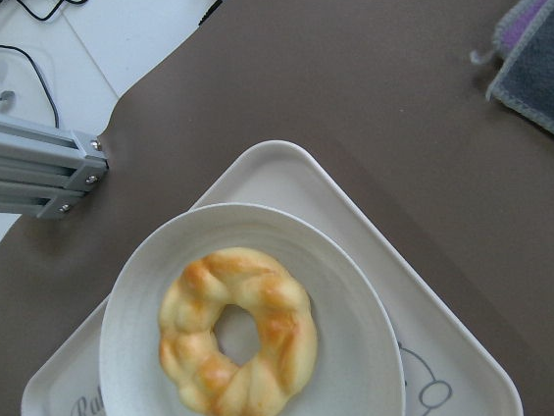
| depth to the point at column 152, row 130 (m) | 0.338 |
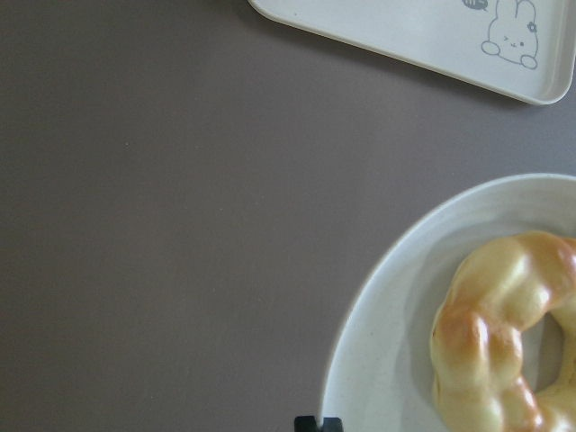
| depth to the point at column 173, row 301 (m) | 0.301 |
